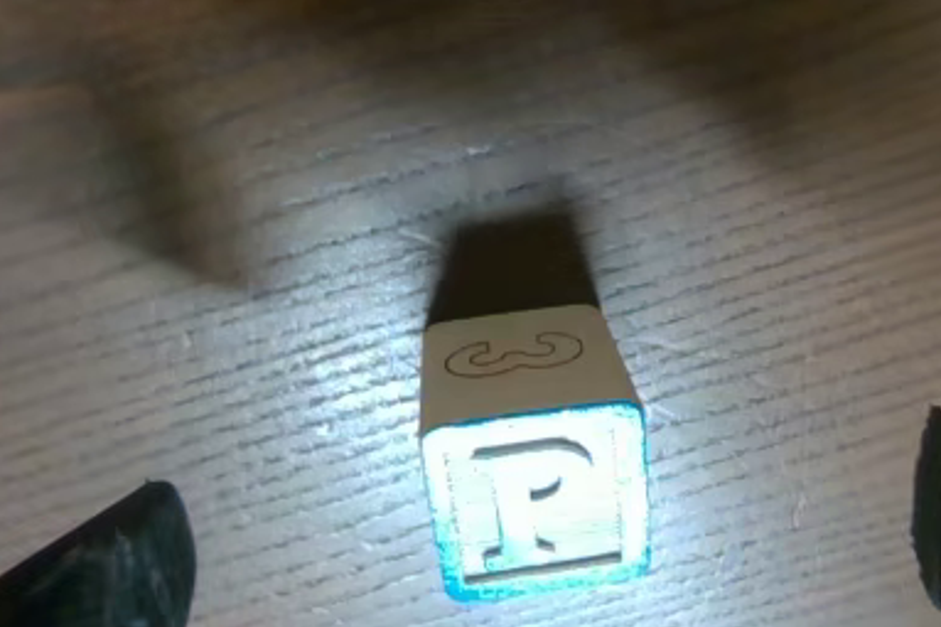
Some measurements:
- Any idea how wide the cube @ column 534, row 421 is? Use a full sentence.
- The true width of the cube @ column 534, row 421 is 3.0 centimetres.
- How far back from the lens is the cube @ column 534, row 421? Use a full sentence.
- Looking through the camera, the cube @ column 534, row 421 is about 10.5 centimetres away.
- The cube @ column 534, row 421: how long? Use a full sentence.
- Judging from the image, the cube @ column 534, row 421 is about 4.1 centimetres long.
